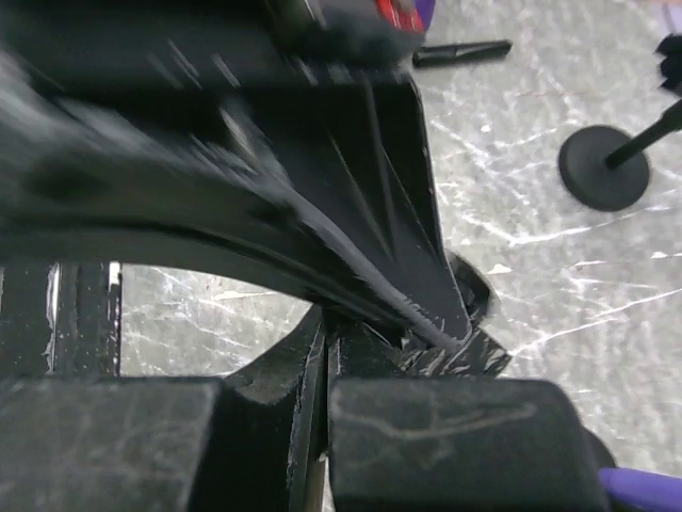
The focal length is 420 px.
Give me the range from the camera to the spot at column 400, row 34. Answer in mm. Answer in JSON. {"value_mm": 98}
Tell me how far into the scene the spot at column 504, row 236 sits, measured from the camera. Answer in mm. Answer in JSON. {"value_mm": 486}
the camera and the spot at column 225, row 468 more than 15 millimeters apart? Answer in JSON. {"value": true}
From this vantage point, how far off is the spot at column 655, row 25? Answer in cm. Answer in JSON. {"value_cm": 57.2}
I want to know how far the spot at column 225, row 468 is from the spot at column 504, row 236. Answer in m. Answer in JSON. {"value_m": 0.490}
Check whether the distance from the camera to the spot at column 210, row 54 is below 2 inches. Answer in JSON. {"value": false}
